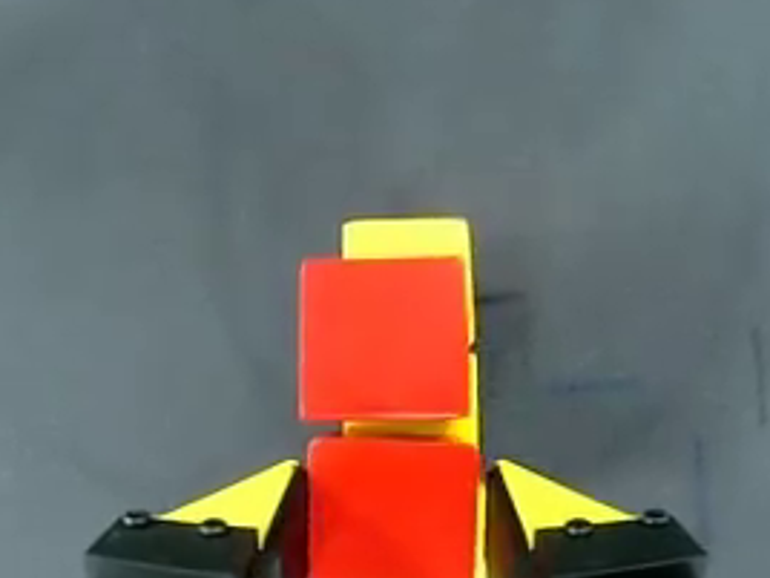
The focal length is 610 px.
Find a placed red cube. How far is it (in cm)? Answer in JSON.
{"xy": [389, 498], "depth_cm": 11.3}
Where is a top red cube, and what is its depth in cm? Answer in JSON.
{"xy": [383, 326], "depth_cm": 10.9}
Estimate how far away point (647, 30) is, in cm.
26.5
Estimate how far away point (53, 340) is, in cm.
22.5
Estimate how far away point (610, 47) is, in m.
0.262
